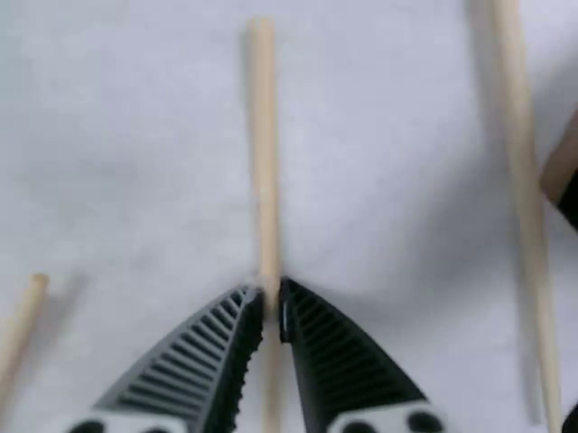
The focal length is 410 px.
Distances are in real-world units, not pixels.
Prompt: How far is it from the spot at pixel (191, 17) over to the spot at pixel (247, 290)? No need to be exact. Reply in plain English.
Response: The estimated distance from the spot at pixel (247, 290) to the spot at pixel (191, 17) is 0.08 m.

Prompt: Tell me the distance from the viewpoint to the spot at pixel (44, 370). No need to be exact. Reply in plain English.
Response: By my estimate, the spot at pixel (44, 370) is 0.16 m from the camera.

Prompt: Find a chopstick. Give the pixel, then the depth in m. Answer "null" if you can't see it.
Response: (262, 154), 0.12 m

